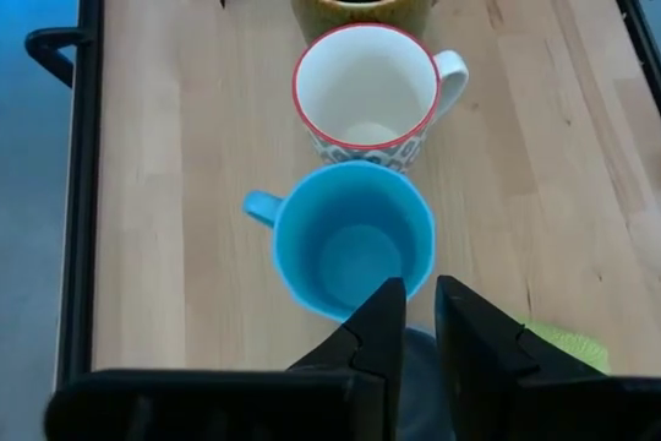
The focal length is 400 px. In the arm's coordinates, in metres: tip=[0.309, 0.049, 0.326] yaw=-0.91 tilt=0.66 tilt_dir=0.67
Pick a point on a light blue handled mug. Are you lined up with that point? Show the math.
Light blue handled mug: at (351, 222)
Spot straight below the gripper: (396, 338)
Gap right in the image ≈ -0.036 m
Gap up in the image ≈ 0.077 m
Image right, in the arm's axes = (cos(yaw), sin(yaw)) = (cos(-0.91), sin(-0.91)) = (0.614, -0.790)
Image up, in the arm's axes = (-sin(yaw), cos(yaw)) = (0.790, 0.614)
Move = gap right × image right + gap up × image up = -0.036 × (0.614, -0.790) + 0.077 × (0.790, 0.614) = (0.039, 0.076) m
Target = tip + move = (0.309, 0.049) + (0.039, 0.076) = (0.348, 0.125) m
Distance to move = √(0.039² + 0.076²) = 0.085 m
Lined up (within 0.02 m)? 0.085 ≥ 0.02, so no
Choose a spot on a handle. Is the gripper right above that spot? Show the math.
Handle: at (452, 67)
Spot straight below the gripper: (396, 338)
Gap right in the image ≈ 0.031 m
Gap up in the image ≈ 0.152 m
Image right, in the arm's axes = (cos(yaw), sin(yaw)) = (cos(-0.91), sin(-0.91)) = (0.614, -0.790)
Image up, in the arm's axes = (-sin(yaw), cos(yaw)) = (0.790, 0.614)
Move = gap right × image right + gap up × image up = 0.031 × (0.614, -0.790) + 0.152 × (0.790, 0.614) = (0.139, 0.069) m
Target = tip + move = (0.309, 0.049) + (0.139, 0.069) = (0.448, 0.118) m
Distance to move = √(0.139² + 0.069²) = 0.155 m
Lined up (within 0.02 m)? 0.155 ≥ 0.02, so no
